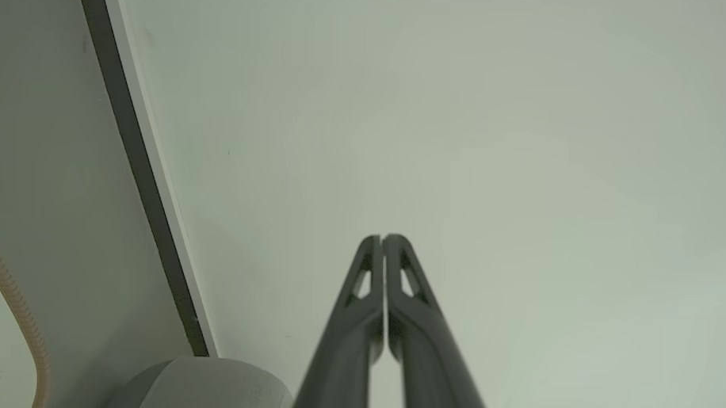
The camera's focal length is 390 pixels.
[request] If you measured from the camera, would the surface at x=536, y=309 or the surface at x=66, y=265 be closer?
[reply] Going with the surface at x=66, y=265.
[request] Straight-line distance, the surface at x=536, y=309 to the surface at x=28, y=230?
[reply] Just about 96.1 cm.
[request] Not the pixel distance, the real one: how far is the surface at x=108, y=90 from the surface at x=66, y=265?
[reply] The distance is about 31.1 cm.
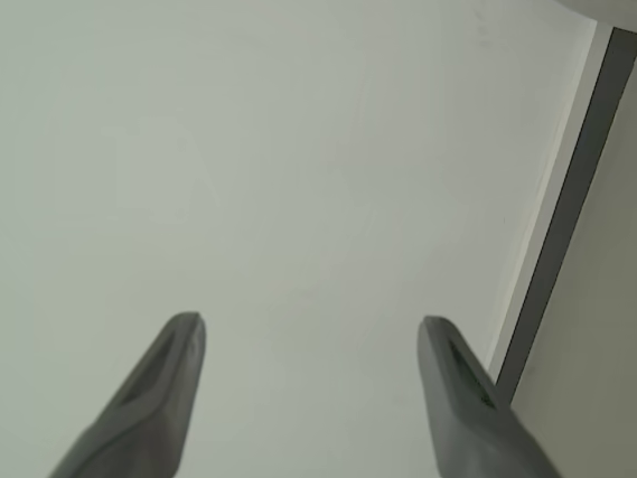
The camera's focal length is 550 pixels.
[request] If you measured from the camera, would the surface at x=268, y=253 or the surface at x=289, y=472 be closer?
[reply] Going with the surface at x=268, y=253.
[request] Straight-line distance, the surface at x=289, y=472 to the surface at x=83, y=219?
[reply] Just about 56.0 cm.
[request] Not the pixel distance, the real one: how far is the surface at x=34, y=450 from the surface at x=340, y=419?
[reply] The distance is about 50.4 cm.
